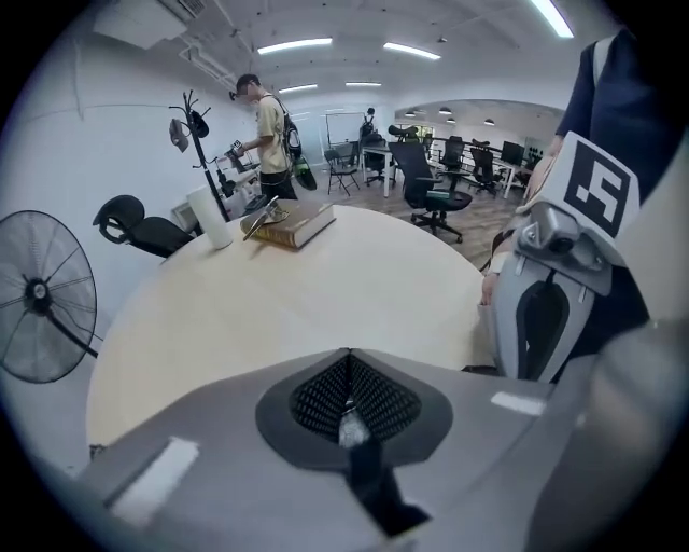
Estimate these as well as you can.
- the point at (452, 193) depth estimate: 1272 mm
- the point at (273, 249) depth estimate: 352 mm
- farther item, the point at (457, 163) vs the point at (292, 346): The point at (457, 163)
